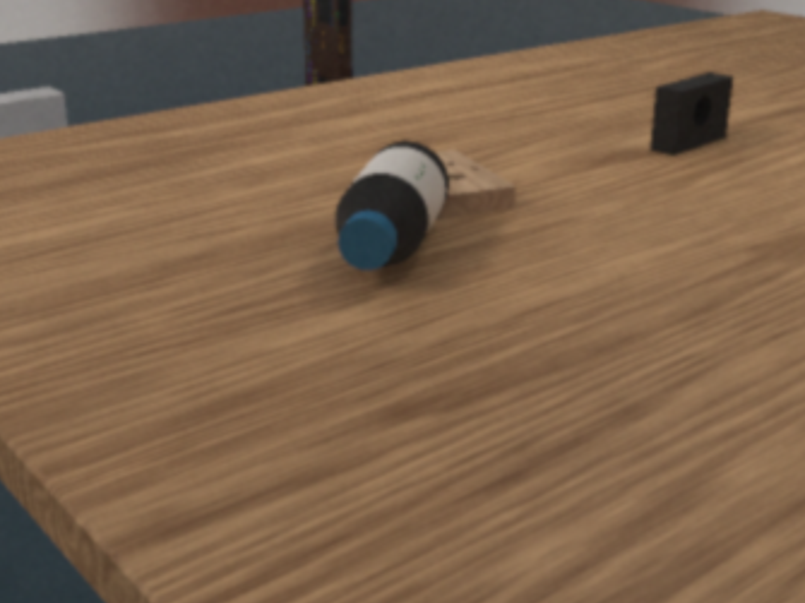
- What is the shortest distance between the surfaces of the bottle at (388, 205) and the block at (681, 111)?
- Approximately 9.1 in
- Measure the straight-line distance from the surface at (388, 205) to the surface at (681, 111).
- Approximately 12.7 in
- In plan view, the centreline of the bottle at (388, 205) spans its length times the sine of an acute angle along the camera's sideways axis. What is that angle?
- Approximately 12 degrees
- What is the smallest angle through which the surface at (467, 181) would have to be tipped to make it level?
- Approximately 1 degree
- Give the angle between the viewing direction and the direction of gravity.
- Approximately 66 degrees
